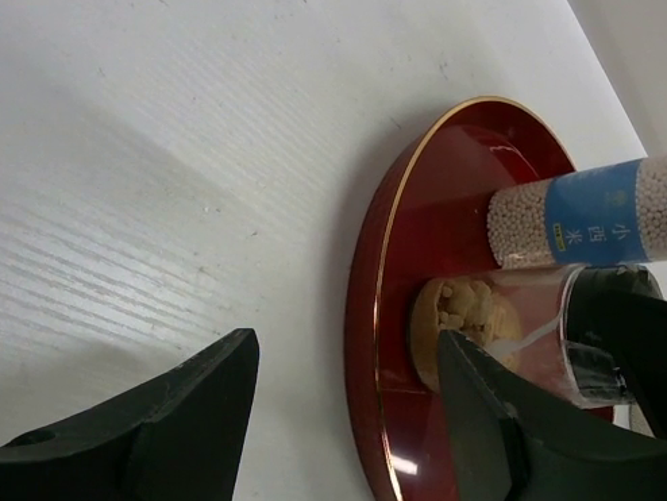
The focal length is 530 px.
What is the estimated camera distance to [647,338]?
177 millimetres

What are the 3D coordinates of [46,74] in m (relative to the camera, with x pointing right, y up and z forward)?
(-0.087, 0.053, 0.167)

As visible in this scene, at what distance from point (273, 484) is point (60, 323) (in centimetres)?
10.1

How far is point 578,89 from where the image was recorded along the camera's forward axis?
494 mm

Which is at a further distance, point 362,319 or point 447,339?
point 362,319

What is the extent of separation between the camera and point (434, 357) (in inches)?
10.17

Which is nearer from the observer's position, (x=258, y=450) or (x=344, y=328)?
(x=258, y=450)

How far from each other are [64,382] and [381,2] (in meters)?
0.24

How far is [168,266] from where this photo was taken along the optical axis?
186 millimetres

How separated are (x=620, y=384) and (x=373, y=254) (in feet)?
0.38

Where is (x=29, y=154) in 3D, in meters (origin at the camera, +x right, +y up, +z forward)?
(-0.089, 0.028, 0.160)

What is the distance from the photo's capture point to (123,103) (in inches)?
7.18

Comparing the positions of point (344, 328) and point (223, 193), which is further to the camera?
point (344, 328)

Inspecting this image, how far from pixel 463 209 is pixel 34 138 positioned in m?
0.23

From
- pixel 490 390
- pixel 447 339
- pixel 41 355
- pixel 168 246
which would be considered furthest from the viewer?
pixel 168 246

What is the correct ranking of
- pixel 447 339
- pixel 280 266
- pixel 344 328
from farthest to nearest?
pixel 344 328 → pixel 280 266 → pixel 447 339

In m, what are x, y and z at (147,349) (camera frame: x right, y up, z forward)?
(-0.062, -0.033, 0.177)

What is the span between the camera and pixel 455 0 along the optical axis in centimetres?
34.7

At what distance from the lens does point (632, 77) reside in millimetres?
583

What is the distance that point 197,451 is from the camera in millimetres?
102

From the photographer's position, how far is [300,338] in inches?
8.78

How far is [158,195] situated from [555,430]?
0.15 metres

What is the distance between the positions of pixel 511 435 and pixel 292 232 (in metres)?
0.16
